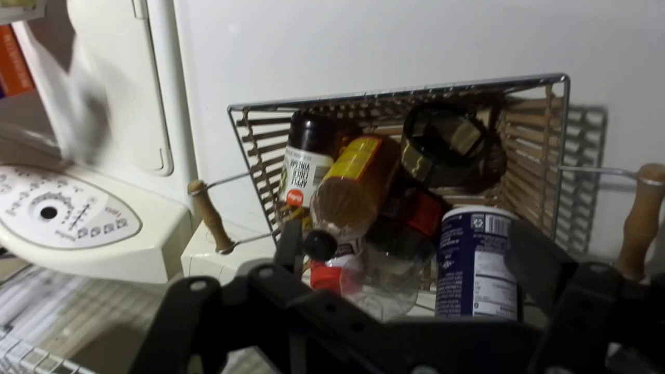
Let me check the distance from the point at (489, 29) to the point at (519, 186). In centimeters, please. Tell me briefly.
Answer:
Around 16.5 centimeters.
Depth estimate for the point at (489, 29), please. In centimeters, please. Tell me briefly.
Answer:
About 37.8 centimeters from the camera.
Measure the point at (521, 299) to the point at (246, 127), straight line. In centimeters, please. Tell me briefly.
Answer:
Just about 35.2 centimeters.
Estimate the distance between the camera and the point at (24, 333). In centimeters, please. Tell me briefly.
Answer:
Maybe 88.7 centimeters.
Estimate the distance between the camera and the point at (543, 55). In centimeters, please. Tell me briefly.
Answer:
It's 37.4 centimeters away.
What's the distance from my viewpoint to the point at (521, 299)? In centimeters, please. Tell me briefly.
Answer:
Approximately 36.8 centimeters.
